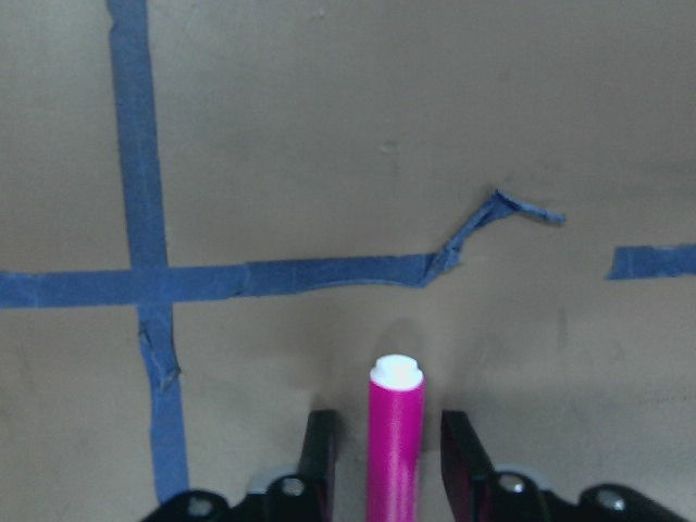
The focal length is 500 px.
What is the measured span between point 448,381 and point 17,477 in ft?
0.430

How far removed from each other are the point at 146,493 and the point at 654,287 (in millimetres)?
167

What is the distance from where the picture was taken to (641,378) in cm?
15.9

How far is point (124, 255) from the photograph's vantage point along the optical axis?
14.0cm

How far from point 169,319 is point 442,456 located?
9.4 cm

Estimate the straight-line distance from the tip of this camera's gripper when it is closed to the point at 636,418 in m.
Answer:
0.081

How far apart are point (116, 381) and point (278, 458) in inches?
2.08

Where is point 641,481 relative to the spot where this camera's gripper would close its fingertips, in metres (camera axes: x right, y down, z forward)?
(0.084, 0.014, 0.006)

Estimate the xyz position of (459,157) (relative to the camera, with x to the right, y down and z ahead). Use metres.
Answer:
(0.030, -0.029, 0.143)

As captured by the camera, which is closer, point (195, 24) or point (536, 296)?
point (195, 24)

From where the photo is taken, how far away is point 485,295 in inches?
5.93

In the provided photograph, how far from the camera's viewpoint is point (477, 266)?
5.87 inches

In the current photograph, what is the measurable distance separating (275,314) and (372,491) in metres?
0.060

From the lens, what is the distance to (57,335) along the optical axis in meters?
0.141

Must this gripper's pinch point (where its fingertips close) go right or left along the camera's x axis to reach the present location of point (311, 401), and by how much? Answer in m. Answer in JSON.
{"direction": "left", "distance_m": 0.024}

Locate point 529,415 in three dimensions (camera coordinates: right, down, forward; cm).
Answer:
(5.5, 5.0, 15.8)

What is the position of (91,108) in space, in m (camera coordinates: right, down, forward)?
(-0.070, -0.040, 0.133)

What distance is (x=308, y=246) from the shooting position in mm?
144

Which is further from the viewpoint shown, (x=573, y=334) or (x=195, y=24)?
(x=573, y=334)

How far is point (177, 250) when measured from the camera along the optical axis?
141mm

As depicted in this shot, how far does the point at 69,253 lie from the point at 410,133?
10.0 centimetres

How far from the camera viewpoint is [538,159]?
145 mm

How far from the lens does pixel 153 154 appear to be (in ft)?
0.447
